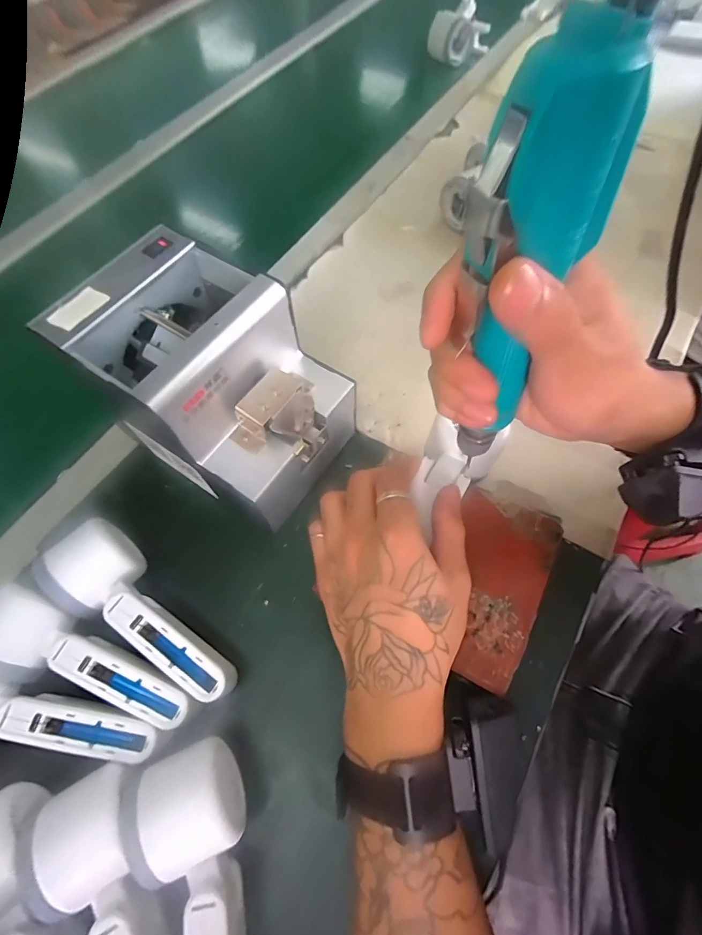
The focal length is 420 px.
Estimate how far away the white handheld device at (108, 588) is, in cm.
30.0
